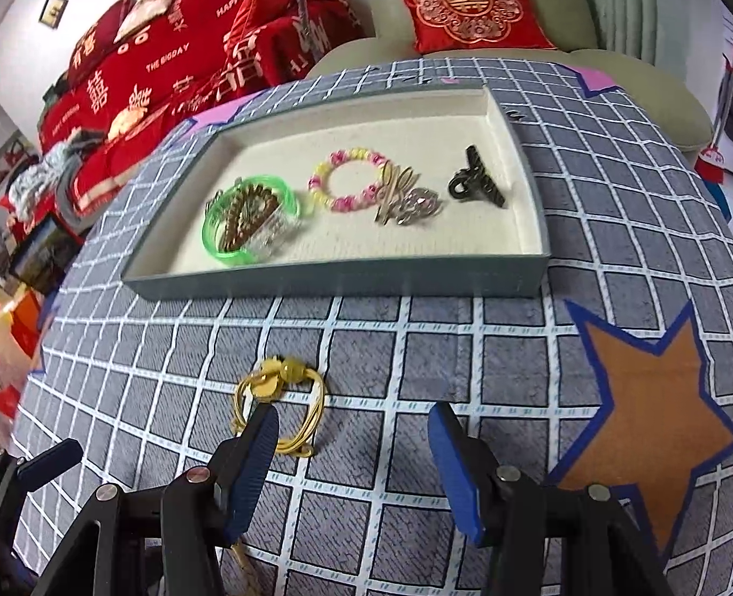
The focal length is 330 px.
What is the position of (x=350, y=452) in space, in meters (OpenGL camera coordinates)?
(-0.007, -0.071, -0.140)

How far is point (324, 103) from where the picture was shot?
0.282 metres

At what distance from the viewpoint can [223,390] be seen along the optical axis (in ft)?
0.567

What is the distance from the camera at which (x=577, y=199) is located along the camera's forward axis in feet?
0.626

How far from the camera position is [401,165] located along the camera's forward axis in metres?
0.241

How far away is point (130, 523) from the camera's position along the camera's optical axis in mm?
53

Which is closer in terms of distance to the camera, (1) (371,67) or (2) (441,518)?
(2) (441,518)

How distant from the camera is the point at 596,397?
125mm

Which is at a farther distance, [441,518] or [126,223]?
[126,223]

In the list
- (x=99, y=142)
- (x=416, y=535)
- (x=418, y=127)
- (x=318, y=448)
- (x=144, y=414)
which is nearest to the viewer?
(x=416, y=535)

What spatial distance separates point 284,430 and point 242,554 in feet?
0.236

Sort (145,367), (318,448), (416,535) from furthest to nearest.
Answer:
(145,367)
(318,448)
(416,535)

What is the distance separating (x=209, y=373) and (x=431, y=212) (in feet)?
0.565

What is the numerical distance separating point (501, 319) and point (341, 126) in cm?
25.0

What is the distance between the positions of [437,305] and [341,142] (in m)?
0.193

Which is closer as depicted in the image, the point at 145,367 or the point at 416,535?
the point at 416,535

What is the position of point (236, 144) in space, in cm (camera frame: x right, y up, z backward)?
(-14.5, 17.9, -32.6)

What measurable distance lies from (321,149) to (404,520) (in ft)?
0.956

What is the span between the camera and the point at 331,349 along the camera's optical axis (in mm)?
171

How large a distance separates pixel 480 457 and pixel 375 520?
0.071m

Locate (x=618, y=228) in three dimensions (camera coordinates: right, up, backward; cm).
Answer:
(17.2, 5.2, -17.2)

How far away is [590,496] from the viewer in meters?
0.059

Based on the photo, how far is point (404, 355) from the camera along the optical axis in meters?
0.160
